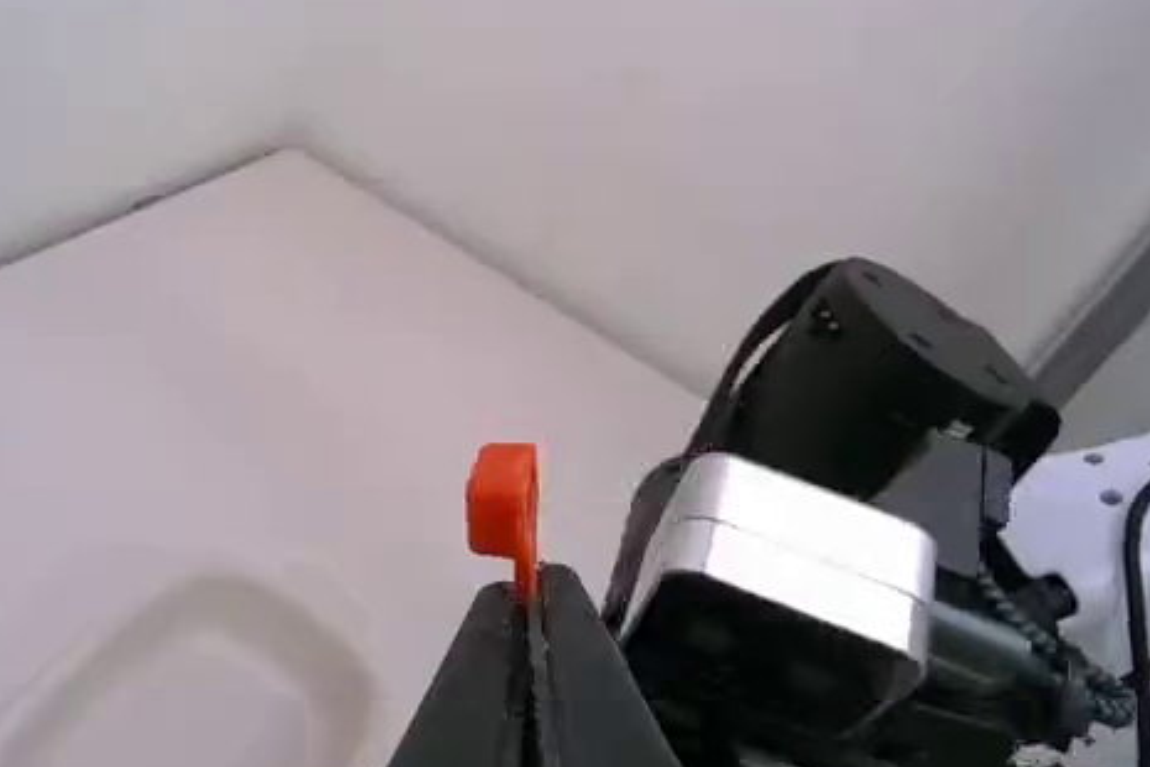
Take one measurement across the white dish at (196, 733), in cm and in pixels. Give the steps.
True span ≈ 17.2 cm
Edges: (3, 715), (367, 715)
Span in pixels = 367 − 3 = 364 px
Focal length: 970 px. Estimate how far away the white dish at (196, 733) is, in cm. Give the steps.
Distance = focal length × true span ÷ span in pixels = 970 × 17.2 ÷ 364 = 45.8 cm
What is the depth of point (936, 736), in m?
0.181
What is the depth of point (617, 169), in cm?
98.9
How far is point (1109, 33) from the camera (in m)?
0.815
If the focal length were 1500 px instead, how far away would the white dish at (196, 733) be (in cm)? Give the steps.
Distance = focal length × true span ÷ span in pixels = 1500 × 17.2 ÷ 364 = 70.9 cm
